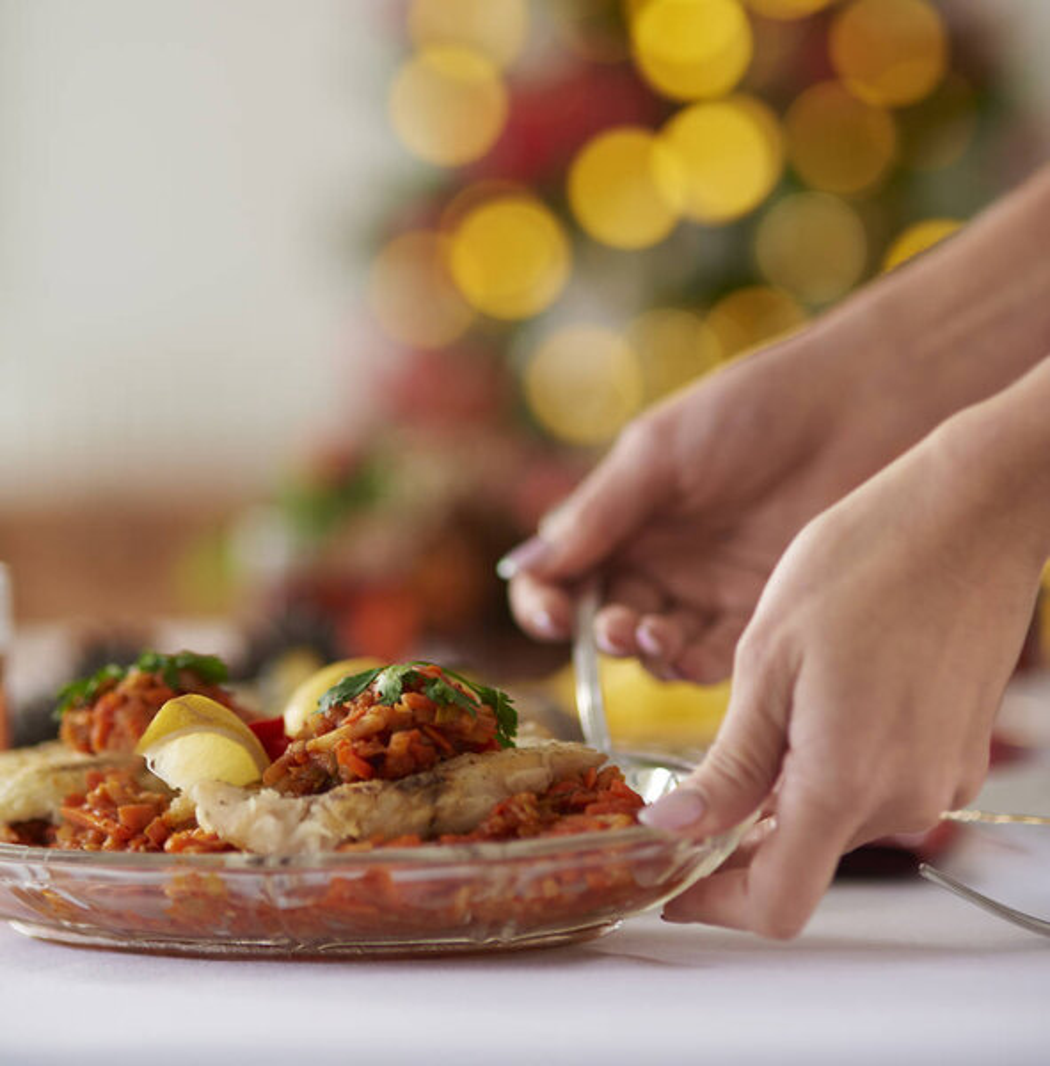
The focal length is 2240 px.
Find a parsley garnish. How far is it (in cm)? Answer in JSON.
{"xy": [432, 690], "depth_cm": 65.8}
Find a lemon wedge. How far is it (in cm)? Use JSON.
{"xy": [201, 745], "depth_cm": 65.9}
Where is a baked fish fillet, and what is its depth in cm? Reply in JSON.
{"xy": [386, 802], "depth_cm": 62.7}
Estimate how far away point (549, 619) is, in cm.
96.7
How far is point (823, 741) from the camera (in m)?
0.629
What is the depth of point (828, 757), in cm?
62.9
